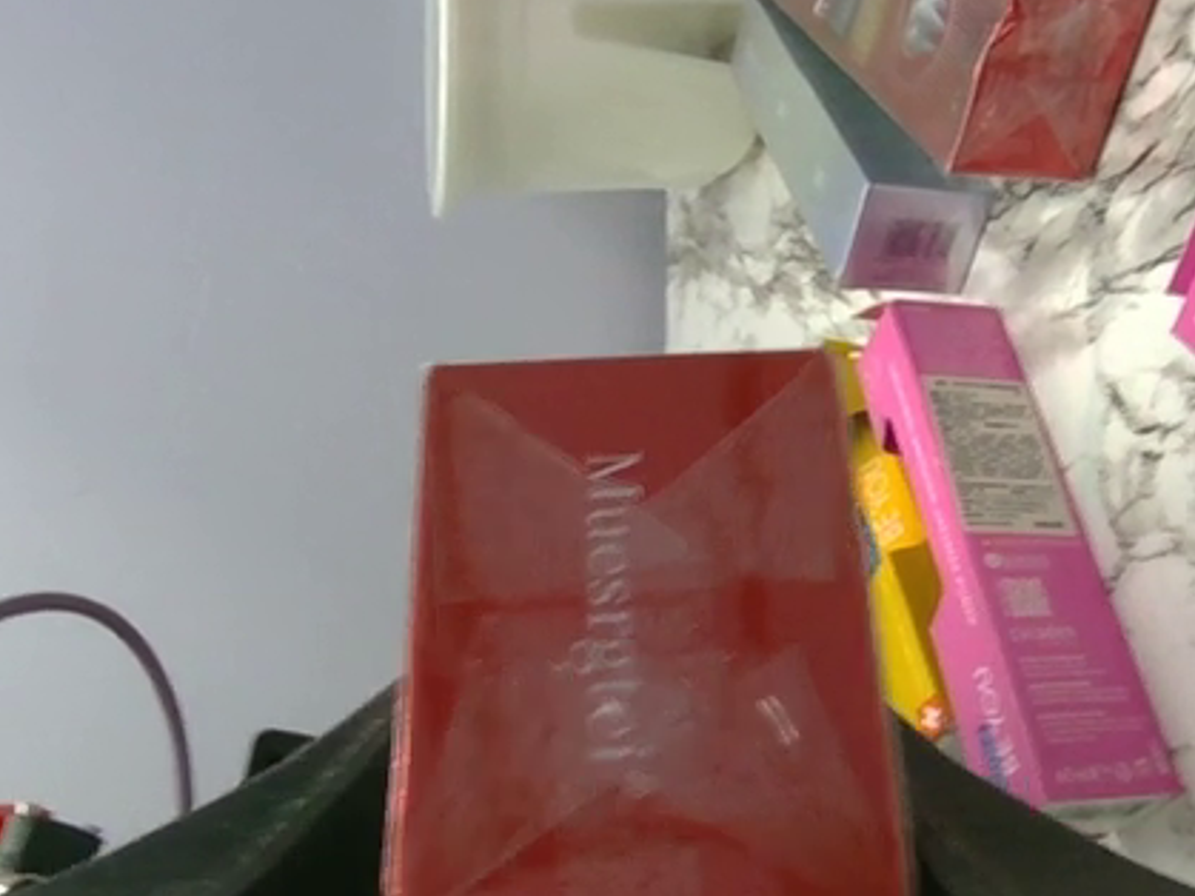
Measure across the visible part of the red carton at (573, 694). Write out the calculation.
Physical span ≈ 3.8 cm
Edge pixels: (400, 703), (876, 680)
Span in pixels = √((876 − 400)² + (703 − 680)²) = 477 px
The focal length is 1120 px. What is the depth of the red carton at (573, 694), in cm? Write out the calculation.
Distance = focal length × physical span ÷ span in pixels = 1120 × 3.8 ÷ 477 = 8.9 cm
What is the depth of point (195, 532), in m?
0.77
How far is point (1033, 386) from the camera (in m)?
0.33
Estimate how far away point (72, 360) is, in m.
0.74
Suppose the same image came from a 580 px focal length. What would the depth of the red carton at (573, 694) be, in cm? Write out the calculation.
Distance = focal length × physical span ÷ span in pixels = 580 × 3.8 ÷ 477 = 4.6 cm
